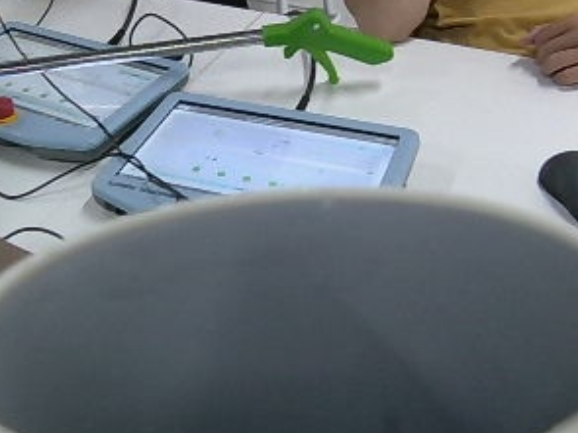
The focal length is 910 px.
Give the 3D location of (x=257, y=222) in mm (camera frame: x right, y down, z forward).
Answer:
(-5, 1, 147)

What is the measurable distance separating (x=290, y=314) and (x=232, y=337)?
10mm

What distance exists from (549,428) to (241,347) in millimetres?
49

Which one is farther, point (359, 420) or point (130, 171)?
point (130, 171)

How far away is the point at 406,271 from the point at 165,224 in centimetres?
3.9

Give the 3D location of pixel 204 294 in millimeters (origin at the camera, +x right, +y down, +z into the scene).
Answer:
(-14, 13, 148)

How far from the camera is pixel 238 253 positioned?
0.484 feet

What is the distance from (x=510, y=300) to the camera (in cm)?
14.0

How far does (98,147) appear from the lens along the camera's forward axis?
969 millimetres

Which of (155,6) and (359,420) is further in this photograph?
(155,6)

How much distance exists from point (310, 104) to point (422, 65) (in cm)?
18.0

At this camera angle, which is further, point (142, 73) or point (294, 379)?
point (142, 73)

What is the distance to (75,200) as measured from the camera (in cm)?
92.6

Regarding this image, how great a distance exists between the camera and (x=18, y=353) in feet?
0.426

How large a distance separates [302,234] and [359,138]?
2.747 ft

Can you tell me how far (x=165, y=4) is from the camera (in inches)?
52.13

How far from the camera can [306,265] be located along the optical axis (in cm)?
14.9

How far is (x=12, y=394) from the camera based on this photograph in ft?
0.420

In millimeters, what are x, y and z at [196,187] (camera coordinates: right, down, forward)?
(-92, -29, 902)

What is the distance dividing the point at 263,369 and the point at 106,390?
2.6cm

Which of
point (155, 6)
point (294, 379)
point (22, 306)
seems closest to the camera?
point (22, 306)

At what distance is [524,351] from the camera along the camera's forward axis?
14.1 centimetres

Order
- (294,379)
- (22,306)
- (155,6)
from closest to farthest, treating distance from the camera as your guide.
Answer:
(22,306) → (294,379) → (155,6)
